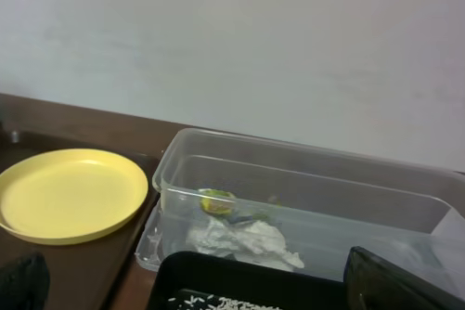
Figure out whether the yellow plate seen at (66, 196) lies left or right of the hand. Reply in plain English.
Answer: From what I can see, left.
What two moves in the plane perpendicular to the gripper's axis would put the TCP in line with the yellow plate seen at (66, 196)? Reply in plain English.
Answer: The gripper should go 158 millimetres to the left and 121 millimetres down.
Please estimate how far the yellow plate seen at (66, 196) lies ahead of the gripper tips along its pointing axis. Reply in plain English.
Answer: Close to 256 millimetres.
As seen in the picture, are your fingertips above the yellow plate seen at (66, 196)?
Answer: No.
